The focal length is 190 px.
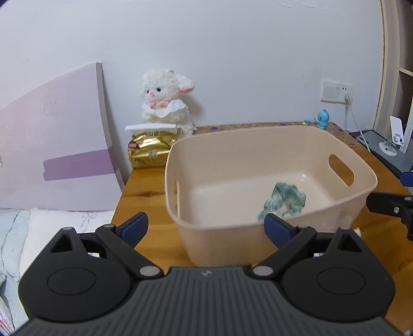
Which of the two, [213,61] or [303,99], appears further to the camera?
[303,99]

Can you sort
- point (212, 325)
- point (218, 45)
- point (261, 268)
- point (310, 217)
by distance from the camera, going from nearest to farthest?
point (212, 325) → point (261, 268) → point (310, 217) → point (218, 45)

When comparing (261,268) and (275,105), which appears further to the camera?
(275,105)

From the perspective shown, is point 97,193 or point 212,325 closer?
point 212,325

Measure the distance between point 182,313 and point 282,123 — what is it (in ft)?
2.335

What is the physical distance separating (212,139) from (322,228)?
23.0 cm

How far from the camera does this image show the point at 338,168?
0.414m

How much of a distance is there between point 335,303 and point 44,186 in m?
0.959

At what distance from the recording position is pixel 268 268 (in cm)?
6.1

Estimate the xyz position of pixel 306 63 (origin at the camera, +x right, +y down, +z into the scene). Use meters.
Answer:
(0.354, -0.375, 0.546)

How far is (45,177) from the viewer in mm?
607

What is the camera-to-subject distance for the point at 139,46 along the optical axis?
1.627ft

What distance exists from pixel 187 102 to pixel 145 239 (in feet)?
1.540

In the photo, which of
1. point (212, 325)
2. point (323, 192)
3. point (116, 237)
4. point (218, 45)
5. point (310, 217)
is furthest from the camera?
point (218, 45)

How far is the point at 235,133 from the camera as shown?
13.42 inches

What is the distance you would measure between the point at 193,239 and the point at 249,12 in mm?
640

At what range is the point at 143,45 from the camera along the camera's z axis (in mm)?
495

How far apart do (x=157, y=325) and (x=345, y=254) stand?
0.072m

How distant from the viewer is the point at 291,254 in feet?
0.223

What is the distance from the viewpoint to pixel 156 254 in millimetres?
275

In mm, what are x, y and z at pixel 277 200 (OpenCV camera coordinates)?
(119, 54, 307)

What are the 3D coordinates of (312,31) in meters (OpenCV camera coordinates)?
(0.375, -0.485, 0.475)

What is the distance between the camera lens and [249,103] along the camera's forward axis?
63.1cm
